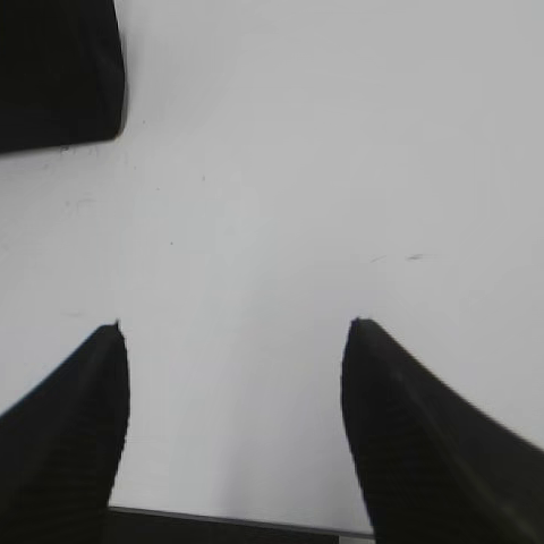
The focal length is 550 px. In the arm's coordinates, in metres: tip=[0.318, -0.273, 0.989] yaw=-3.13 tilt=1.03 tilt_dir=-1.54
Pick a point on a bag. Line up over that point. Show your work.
Bag: pixel (49, 68)
Going straight down, the gripper lands at: (244, 527)
Error right in the picture ~ -0.135 m
Error up in the picture ~ 0.293 m
Picture right, in the arm's axes = (cos(yaw), sin(yaw)) = (cos(-3.13), sin(-3.13)) = (-1.000, -0.012)
Picture up, in the arm's axes = (-sin(yaw), cos(yaw)) = (0.012, -1.000)
Move = error right * picture right + error up * picture up = -0.135 * (-1.000, -0.012) + 0.293 * (0.012, -1.000) = (0.139, -0.291) m
Goal = tip + move = (0.318, -0.273) + (0.139, -0.291) = (0.457, -0.564) m
Length of the move = sqrt(0.139**2 + (-0.291)**2) = 0.322 m
Lined up before the move (within 0.02 m)? 0.322 >= 0.02, so no
